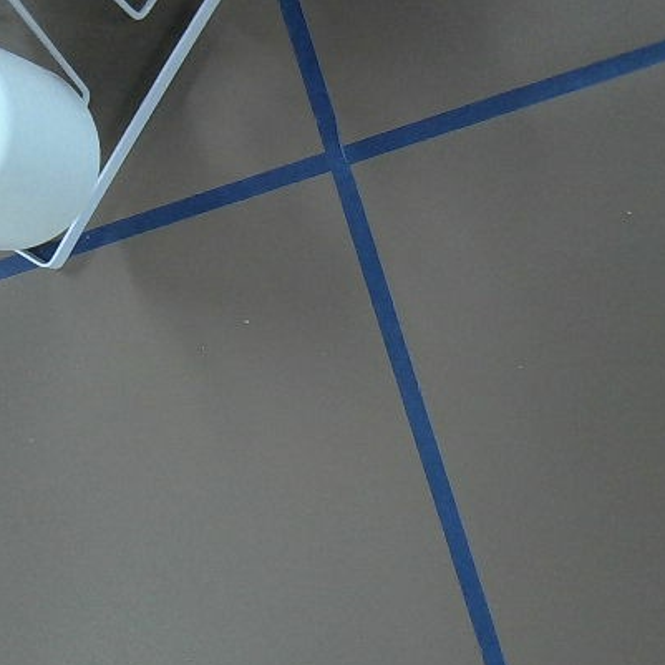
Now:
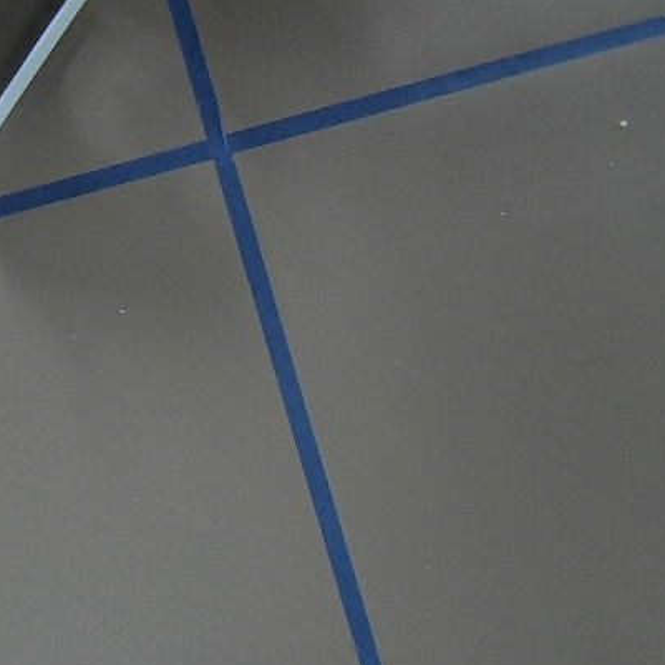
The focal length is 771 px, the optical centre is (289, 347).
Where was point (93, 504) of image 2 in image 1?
[224, 505]
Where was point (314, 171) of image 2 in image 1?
[431, 178]
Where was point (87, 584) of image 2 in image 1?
[219, 580]
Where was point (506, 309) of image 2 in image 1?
[633, 310]
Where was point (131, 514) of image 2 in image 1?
[260, 515]
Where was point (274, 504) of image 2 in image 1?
[397, 507]
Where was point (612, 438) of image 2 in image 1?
out of view
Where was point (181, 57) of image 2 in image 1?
[298, 72]
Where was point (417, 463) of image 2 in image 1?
[540, 467]
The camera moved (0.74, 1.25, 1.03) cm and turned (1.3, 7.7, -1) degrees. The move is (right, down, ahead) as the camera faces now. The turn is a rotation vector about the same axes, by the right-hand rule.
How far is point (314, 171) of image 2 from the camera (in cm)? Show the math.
Same point in image 1: (431, 178)
Lens distortion: small
Without the rotation = (431, 178) rotated by (-1.3, -7.7, 1) degrees = (328, 200)
Parallax in y = 200 - 171 = 29 px
Pixels from centre = 200 - 347 = -147 px
Depth = (focal length * move down - pixels from centre * move ahead) / parallax = (771 * 1.25 - (-147) * 1.03) / 29 = (963.75 - (-151.41)) / 29 = 1115.16 / 29 = 38.5 cm
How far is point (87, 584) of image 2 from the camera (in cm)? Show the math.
Same point in image 1: (219, 580)
Lens distortion: small
Without the rotation = (219, 580) rotated by (-1.3, -7.7, 1) degrees = (107, 602)
Parallax in x = 107 - 87 = 20 px
Pixels from centre = 107 - 289 = -182 px
Depth = (focal length * move right - pixels from centre * move ahead) / parallax = (771 * 0.74 - (-182) * 1.03) / 20 = (570.54 - (-187.46)) / 20 = 758 / 20 = 37.9 cm
